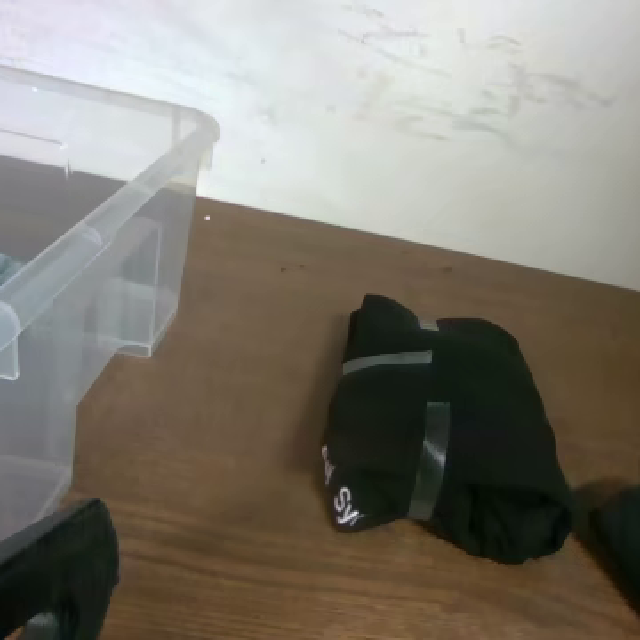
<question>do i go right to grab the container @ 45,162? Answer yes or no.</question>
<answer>no</answer>
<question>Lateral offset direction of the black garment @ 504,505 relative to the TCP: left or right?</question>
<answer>right</answer>
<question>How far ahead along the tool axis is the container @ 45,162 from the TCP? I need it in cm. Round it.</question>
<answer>32 centimeters</answer>
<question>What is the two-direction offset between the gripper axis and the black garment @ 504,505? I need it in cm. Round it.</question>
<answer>6 centimeters right; 13 centimeters down</answer>
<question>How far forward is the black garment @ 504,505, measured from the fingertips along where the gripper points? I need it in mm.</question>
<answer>150 millimeters</answer>
